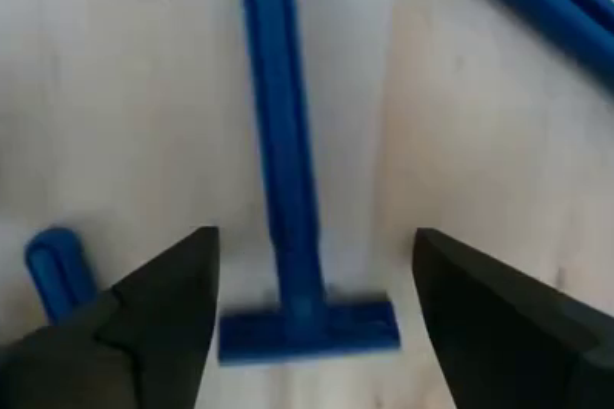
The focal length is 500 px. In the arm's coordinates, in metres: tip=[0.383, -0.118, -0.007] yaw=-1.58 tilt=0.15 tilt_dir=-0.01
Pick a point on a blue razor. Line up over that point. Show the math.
Blue razor: pixel (285, 176)
Spot straight below the gripper: (317, 247)
Gap right in the picture ≈ -0.007 m
Gap up in the picture ≈ 0.016 m
Picture right, in the arm's axes = (cos(yaw), sin(yaw)) = (cos(-1.58), sin(-1.58)) = (-0.009, -1.000)
Picture up, in the arm's axes = (-sin(yaw), cos(yaw)) = (1.000, -0.009)
Move = gap right × picture right + gap up × picture up = -0.007 × (-0.009, -1.000) + 0.016 × (1.000, -0.009) = (0.016, 0.007) m
New position = tip + move = (0.383, -0.118) + (0.016, 0.007) = (0.399, -0.111) m
Length of the move = √(0.016² + 0.007²) = 0.017 m
Lined up before the move (within 0.02 m)? 0.017 < 0.02, so yes
